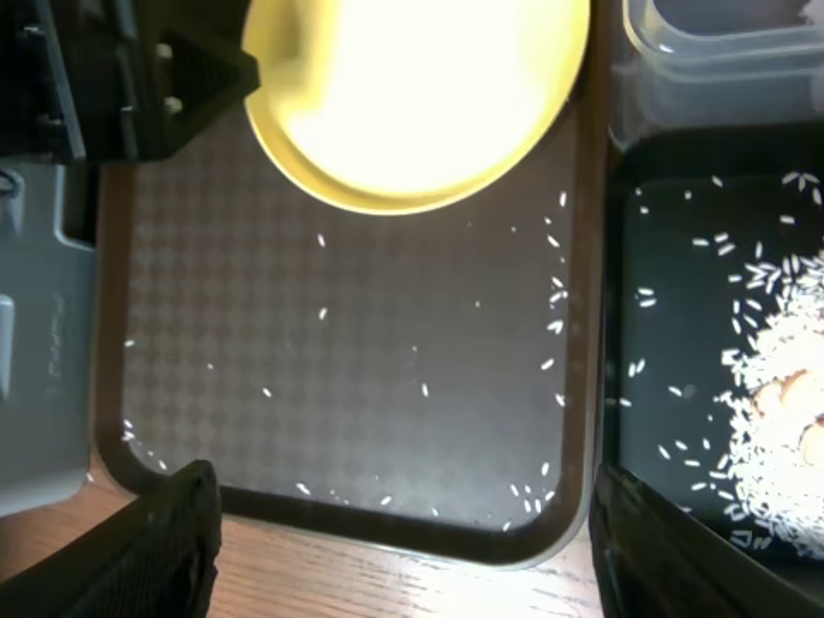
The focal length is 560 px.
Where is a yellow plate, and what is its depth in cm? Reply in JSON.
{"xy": [409, 96], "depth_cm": 29.8}
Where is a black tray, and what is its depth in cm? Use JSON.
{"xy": [675, 333], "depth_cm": 25.6}
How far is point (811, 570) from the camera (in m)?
0.235
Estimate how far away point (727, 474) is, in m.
0.248
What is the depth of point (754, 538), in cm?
24.4
